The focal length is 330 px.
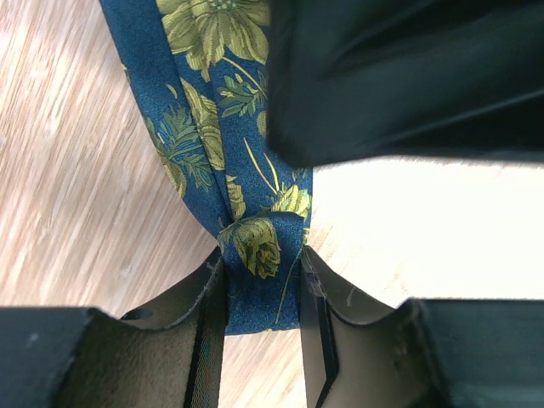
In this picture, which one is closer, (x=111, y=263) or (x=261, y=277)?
(x=261, y=277)

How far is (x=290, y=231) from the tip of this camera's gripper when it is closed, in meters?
0.027

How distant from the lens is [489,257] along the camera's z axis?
0.516ft

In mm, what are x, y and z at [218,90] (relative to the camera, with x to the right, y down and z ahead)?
(-20, -44, 126)

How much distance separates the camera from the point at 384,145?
6.7 cm

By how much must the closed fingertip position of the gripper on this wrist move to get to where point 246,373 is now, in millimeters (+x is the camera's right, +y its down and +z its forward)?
(-10, 68, 21)

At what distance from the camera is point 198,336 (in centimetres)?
6.9

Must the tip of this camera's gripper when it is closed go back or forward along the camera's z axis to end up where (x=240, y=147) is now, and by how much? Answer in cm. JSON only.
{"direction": "back", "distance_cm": 1.9}

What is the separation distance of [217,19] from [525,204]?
0.506 feet

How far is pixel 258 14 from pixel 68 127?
8.8cm

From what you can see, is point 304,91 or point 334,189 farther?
point 334,189

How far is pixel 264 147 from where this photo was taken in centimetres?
13.2

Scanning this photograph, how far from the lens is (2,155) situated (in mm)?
137

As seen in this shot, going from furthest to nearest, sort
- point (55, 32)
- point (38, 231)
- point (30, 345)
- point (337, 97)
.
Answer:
point (38, 231)
point (55, 32)
point (337, 97)
point (30, 345)

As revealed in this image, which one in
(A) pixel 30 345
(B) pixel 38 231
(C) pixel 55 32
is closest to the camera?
(A) pixel 30 345

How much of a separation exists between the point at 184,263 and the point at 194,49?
0.296 ft

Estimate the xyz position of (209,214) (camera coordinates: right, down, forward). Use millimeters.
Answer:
(-26, 4, 139)

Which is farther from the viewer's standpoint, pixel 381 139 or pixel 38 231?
pixel 38 231

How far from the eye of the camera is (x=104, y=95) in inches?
5.22

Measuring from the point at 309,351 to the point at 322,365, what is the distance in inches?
0.85

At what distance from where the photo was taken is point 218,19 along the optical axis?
0.392 ft

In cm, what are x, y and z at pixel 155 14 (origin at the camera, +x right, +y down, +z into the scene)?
(-4.4, -7.1, 12.3)

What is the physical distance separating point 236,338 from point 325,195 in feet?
0.274

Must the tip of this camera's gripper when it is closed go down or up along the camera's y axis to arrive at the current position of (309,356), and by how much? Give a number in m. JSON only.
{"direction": "down", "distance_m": 0.024}

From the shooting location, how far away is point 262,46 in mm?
123

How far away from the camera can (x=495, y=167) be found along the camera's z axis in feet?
0.478

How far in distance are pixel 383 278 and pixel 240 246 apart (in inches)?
2.97
